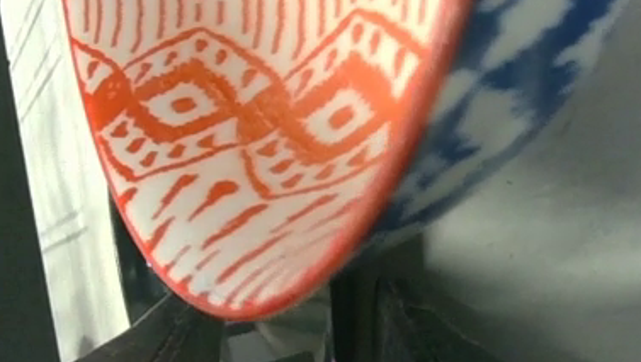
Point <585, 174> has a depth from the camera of 0.109 m.
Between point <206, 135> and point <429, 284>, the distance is 0.052 m.
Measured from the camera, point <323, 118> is 0.126 m away.
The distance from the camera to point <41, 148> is 0.432 m.
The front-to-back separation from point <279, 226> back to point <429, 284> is 0.042 m.
